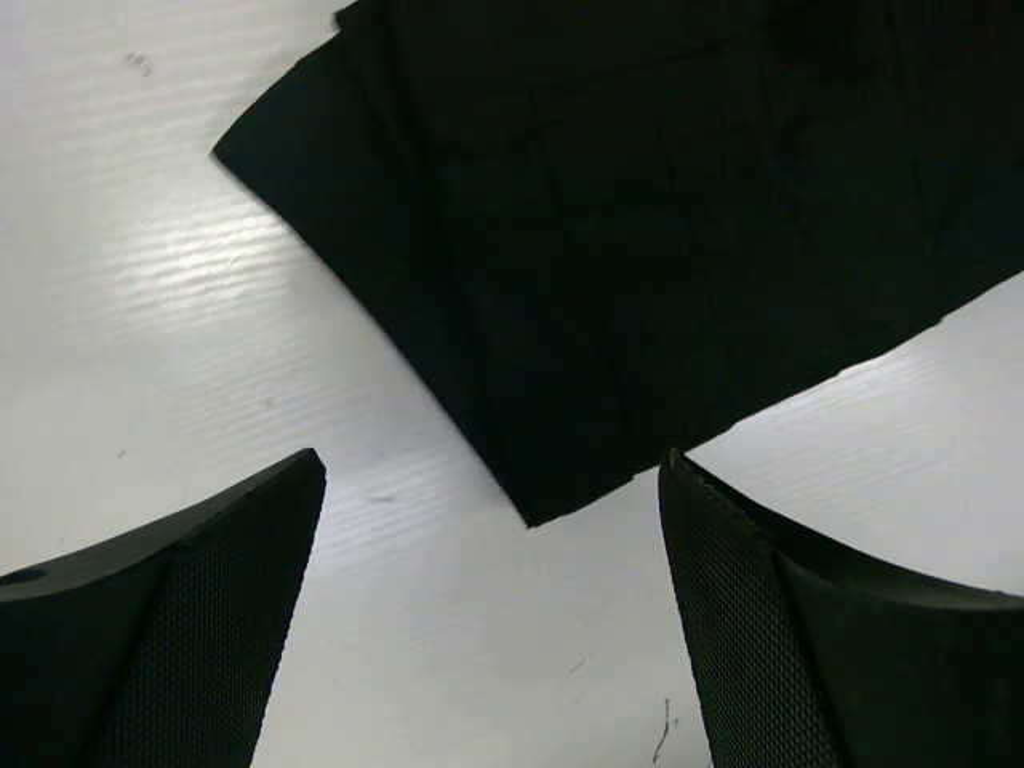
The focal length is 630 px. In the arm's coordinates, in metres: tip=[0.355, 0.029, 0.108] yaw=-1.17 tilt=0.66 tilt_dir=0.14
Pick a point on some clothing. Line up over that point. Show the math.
Clothing: at (624, 223)
Where the gripper would land: (451, 376)
Offset right in the image ~ 0.062 m
Offset up in the image ~ 0.055 m
Image right, in the arm's axes = (cos(yaw), sin(yaw)) = (cos(-1.17), sin(-1.17)) = (0.390, -0.921)
Image up, in the arm's axes = (-sin(yaw), cos(yaw)) = (0.921, 0.390)
Move = offset right * image right + offset up * image up = 0.062 * (0.390, -0.921) + 0.055 * (0.921, 0.390) = (0.075, -0.036) m
Target = tip + move = (0.355, 0.029) + (0.075, -0.036) = (0.430, -0.007) m
Length of the move = sqrt(0.075**2 + (-0.036)**2) = 0.083 m
Already lined up (within 0.02 m)? 0.083 >= 0.02, so no
